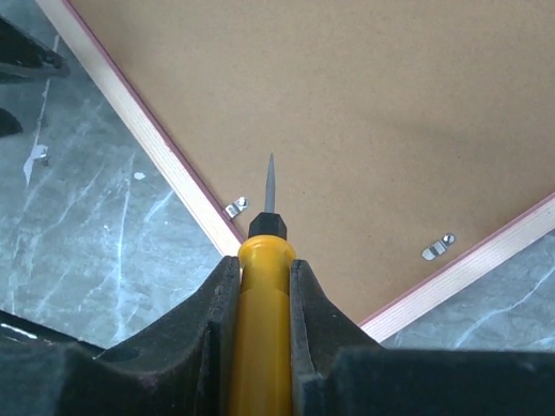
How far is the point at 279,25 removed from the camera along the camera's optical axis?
0.962ft

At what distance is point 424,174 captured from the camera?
28.7 cm

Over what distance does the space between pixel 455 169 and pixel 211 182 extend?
15.7 cm

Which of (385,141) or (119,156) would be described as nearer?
(385,141)

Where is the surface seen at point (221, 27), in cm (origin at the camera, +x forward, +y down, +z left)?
(30.2, -11.7, 3.6)

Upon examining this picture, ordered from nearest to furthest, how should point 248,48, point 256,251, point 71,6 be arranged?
point 256,251 < point 248,48 < point 71,6

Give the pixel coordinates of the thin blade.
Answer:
(270,179)

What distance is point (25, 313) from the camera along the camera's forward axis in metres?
0.358

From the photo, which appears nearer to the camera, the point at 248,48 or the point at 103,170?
the point at 248,48

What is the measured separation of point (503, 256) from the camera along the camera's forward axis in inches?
11.02

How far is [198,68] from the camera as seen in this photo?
30.8cm

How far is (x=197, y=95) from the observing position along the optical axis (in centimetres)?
31.0

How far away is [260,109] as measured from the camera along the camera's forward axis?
0.301 metres

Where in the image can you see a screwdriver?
(260, 360)

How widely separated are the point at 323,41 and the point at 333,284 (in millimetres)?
156

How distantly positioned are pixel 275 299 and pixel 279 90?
0.213 m

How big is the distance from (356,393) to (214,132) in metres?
0.288

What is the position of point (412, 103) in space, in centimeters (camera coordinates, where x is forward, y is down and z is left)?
(28.4, -6.4, -8.3)

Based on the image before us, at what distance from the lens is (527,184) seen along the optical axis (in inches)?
10.94
